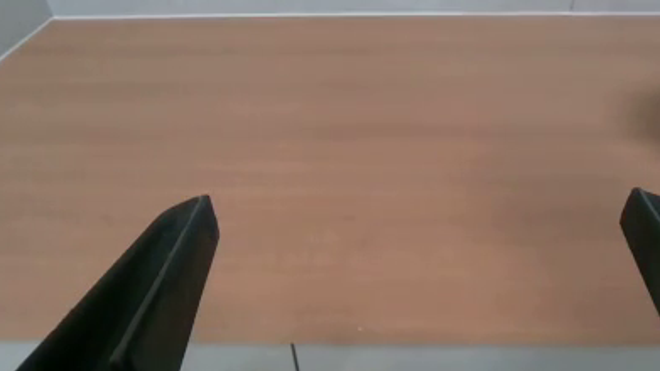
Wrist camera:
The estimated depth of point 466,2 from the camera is 32.2 inches.
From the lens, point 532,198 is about 19.0 inches away.
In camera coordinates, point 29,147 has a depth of 23.9 inches.
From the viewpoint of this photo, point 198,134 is 23.8 inches away.
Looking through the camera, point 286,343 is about 15.1 inches away.
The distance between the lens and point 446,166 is 20.8 inches.
